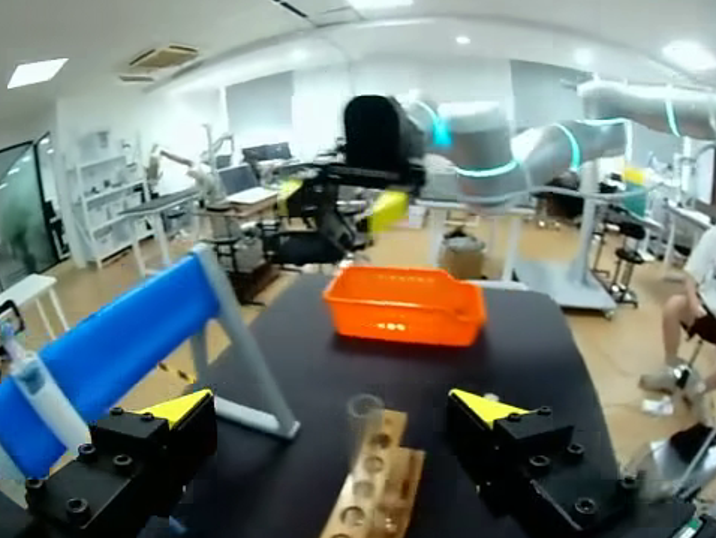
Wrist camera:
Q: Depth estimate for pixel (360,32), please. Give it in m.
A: about 3.129 meters
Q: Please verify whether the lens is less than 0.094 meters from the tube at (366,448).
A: no
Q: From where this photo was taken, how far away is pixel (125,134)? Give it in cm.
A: about 356.3 centimeters
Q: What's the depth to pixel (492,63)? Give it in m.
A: about 4.020 meters
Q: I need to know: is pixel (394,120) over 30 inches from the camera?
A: no
